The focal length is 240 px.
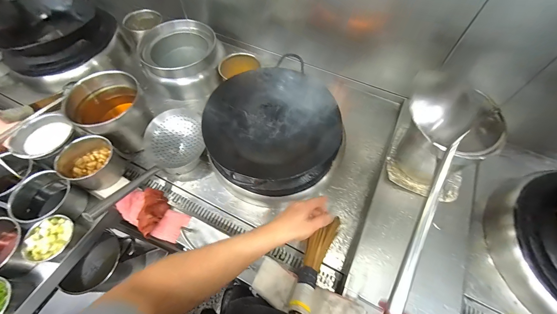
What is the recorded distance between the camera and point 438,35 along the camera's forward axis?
2.694 ft

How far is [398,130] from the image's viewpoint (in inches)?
36.44

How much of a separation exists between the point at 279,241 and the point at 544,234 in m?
0.787

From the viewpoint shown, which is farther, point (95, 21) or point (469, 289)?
point (95, 21)

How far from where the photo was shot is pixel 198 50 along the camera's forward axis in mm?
1091

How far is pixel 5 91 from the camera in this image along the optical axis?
1159 millimetres

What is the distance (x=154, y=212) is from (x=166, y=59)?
0.725 metres

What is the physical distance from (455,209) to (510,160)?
0.384 m

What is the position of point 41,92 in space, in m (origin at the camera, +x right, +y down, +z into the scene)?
(-1.117, -0.302, 1.132)

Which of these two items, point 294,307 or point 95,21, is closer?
point 294,307

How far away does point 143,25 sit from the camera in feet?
4.109

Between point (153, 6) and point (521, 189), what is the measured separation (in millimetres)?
1938

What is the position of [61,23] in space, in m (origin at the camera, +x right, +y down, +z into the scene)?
(-1.097, -0.676, 1.218)

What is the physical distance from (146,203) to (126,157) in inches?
12.13

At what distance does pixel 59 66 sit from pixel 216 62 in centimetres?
65.7

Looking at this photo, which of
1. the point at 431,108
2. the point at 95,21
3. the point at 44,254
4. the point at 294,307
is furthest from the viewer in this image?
the point at 95,21

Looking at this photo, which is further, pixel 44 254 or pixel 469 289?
pixel 469 289

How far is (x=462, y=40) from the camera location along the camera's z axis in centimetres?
77.0

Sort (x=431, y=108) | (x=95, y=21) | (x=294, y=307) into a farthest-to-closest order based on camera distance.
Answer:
(x=95, y=21) → (x=294, y=307) → (x=431, y=108)

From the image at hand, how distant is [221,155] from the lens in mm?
717

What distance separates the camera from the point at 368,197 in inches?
32.81

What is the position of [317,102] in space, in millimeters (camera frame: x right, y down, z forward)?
(134, -186, 825)

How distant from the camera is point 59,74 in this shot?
3.409 ft
